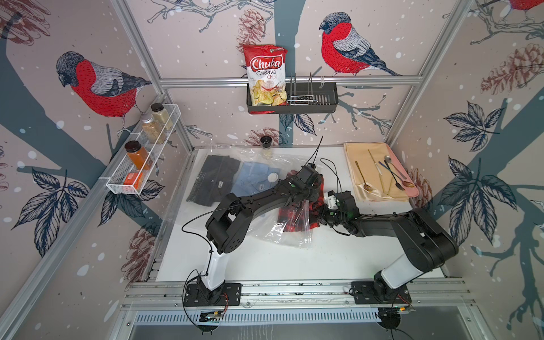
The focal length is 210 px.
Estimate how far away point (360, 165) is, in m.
1.14
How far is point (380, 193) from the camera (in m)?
1.02
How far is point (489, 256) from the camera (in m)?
0.67
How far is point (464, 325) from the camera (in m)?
0.69
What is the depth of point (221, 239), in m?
0.51
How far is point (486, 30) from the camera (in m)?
0.67
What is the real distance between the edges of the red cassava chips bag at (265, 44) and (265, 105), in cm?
23.3
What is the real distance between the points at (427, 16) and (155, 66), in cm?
111.8
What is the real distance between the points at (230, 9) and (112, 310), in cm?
114.4
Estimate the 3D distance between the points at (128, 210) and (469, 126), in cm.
129.1
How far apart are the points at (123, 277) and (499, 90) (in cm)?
140.2
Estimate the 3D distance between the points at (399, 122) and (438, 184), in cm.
41.1
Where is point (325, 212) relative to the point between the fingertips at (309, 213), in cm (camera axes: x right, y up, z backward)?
5.2, 2.6, 8.9
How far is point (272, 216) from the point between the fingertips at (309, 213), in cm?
16.9
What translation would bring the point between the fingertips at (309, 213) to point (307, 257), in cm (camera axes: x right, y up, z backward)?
-1.9, -15.4, 8.8
